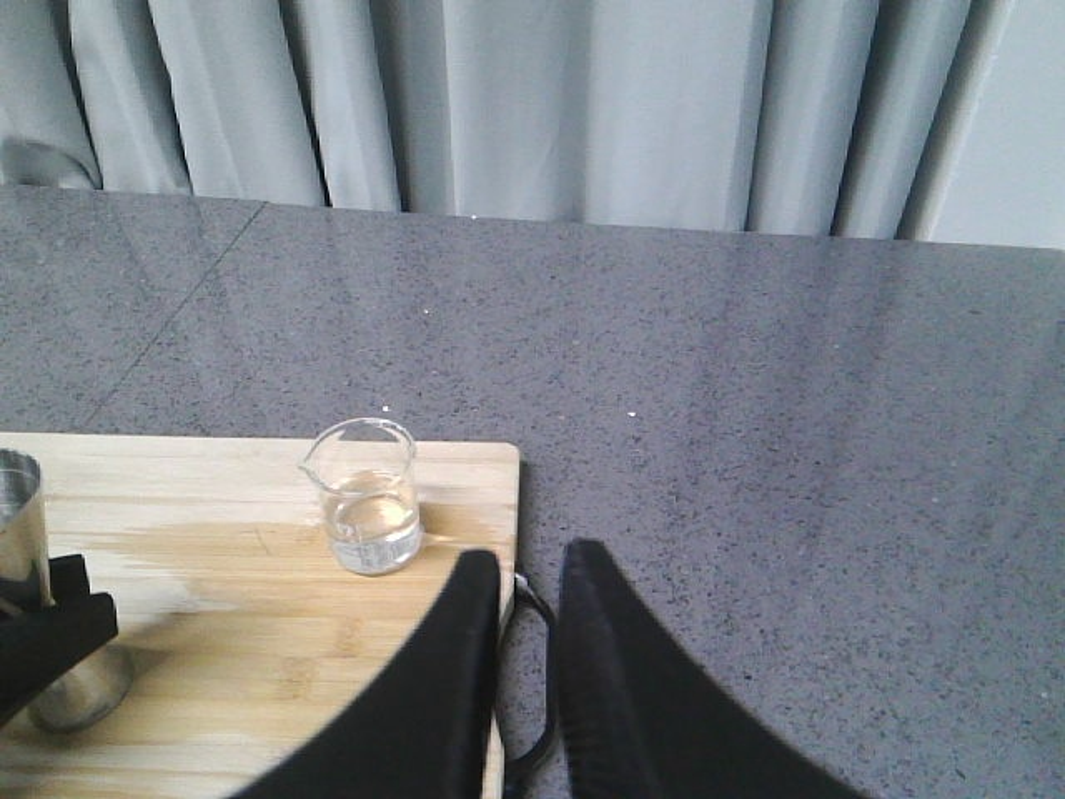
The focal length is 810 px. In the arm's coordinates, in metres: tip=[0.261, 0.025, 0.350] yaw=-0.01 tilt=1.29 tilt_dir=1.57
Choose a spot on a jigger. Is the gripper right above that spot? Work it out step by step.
Jigger: at (94, 686)
Where the gripper would land: below the picture
Offset right in the picture ≈ -0.187 m
Offset up in the picture ≈ 0.122 m
Picture right, in the arm's axes = (cos(yaw), sin(yaw)) = (cos(-0.01), sin(-0.01)) = (1.000, -0.010)
Picture up, in the arm's axes = (-sin(yaw), cos(yaw)) = (0.010, 1.000)
Move = offset right * picture right + offset up * picture up = -0.187 * (1.000, -0.010) + 0.122 * (0.010, 1.000) = (-0.186, 0.124) m
Goal = tip + move = (0.261, 0.025) + (-0.186, 0.124) = (0.075, 0.149) m
Distance to move = sqrt((-0.186)^2 + 0.124^2) = 0.224 m
Lined up (within 0.02 m)? 0.224 >= 0.02, so no
